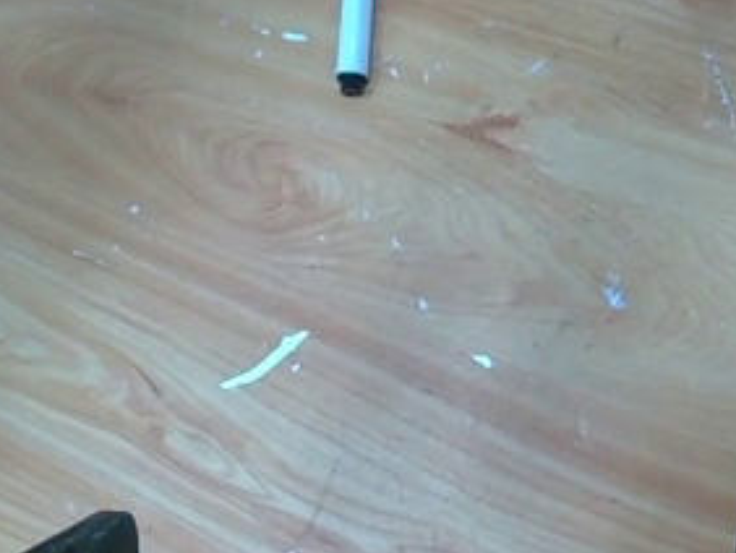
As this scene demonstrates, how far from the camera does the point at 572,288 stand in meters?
0.30

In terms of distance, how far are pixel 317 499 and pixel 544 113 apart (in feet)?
0.45

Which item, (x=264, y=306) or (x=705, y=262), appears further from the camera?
(x=264, y=306)

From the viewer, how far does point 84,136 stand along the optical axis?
36.8 cm

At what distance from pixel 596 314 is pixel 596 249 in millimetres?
19

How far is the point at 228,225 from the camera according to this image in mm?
341

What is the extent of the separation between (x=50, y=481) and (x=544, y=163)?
0.642 ft

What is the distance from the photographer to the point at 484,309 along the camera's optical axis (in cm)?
30.5

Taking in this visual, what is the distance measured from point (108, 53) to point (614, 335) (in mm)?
202

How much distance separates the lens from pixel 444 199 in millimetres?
316

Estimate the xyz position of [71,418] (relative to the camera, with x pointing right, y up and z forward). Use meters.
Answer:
(-0.100, -0.049, 0.349)

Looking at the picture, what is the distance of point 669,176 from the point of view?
0.961ft

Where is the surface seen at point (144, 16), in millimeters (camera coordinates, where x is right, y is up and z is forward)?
(-76, 88, 368)

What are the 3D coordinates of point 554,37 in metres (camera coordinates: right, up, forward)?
(0.057, 0.071, 0.313)

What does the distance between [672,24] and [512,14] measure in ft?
0.16

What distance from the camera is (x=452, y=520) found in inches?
11.67

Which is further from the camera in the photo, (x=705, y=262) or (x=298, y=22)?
(x=298, y=22)

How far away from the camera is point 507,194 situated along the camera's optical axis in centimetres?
30.9

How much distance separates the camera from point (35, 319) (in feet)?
1.19

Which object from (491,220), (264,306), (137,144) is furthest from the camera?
(137,144)

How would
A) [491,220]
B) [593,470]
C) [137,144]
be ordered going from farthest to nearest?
[137,144], [491,220], [593,470]

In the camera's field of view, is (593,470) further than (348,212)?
No

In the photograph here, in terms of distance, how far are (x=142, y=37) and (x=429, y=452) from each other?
176 mm
